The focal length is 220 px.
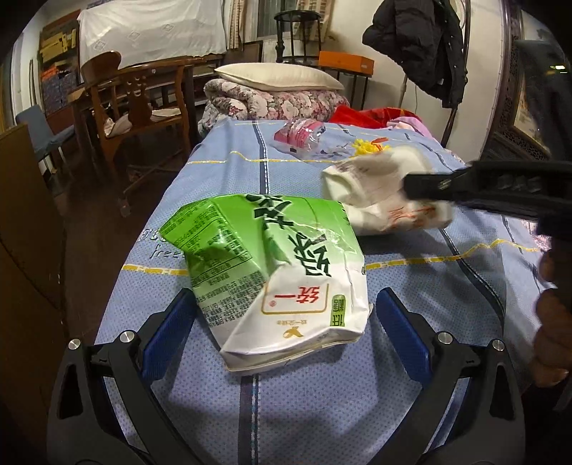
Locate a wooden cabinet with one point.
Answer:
(25, 250)

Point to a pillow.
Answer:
[280,77]

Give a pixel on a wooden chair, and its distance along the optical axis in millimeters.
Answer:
(136, 104), 619 millimeters

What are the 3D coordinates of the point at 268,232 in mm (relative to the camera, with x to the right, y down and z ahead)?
(-7, 2, 88)

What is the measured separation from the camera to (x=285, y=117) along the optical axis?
0.91 m

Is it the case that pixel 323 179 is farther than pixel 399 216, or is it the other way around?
pixel 323 179

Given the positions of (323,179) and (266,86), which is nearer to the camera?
(323,179)

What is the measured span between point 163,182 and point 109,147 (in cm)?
47.3

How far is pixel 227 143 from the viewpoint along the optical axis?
0.929 ft

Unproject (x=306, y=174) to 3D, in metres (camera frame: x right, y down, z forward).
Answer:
(0.020, -0.057, 0.226)

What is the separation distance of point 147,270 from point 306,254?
0.359 ft

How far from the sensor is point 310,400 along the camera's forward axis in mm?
78

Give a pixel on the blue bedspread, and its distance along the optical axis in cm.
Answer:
(322, 411), 7.3 cm

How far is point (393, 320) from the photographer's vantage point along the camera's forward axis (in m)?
0.09

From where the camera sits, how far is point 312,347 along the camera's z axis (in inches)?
3.12

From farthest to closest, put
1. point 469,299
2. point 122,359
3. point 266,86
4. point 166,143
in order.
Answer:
point 166,143 > point 266,86 > point 469,299 > point 122,359

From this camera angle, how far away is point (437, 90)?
2.428ft

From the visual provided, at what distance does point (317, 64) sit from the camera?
4.281ft

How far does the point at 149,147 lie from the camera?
154.7 cm

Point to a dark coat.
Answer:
(418, 43)

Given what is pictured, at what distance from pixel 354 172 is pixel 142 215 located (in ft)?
3.54

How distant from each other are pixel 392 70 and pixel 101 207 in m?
2.10
